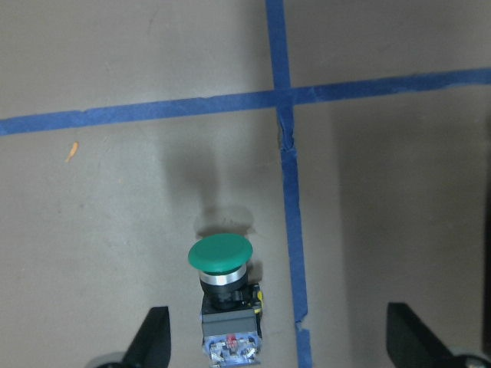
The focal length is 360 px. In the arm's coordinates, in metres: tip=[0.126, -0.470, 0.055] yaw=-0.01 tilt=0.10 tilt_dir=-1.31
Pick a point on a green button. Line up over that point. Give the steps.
Green button: at (221, 257)
Going straight down, the gripper lands at: (264, 248)
Error right in the image ≈ -0.026 m
Error up in the image ≈ 0.008 m, after correcting for the viewing angle (in raw pixels, the point is below the landing spot)
Image right, in the arm's axes = (cos(yaw), sin(yaw)) = (cos(-0.01), sin(-0.01)) = (1.000, -0.010)
Image up, in the arm's axes = (-sin(yaw), cos(yaw)) = (0.010, 1.000)
Move = error right * image right + error up * image up = -0.026 * (1.000, -0.010) + 0.008 * (0.010, 1.000) = (-0.026, 0.008) m
Goal = tip + move = (0.126, -0.470) + (-0.026, 0.008) = (0.100, -0.462) m
Distance to move = sqrt((-0.026)^2 + 0.008^2) = 0.027 m
Lined up before the move (within 0.02 m)? 0.027 >= 0.02, so no
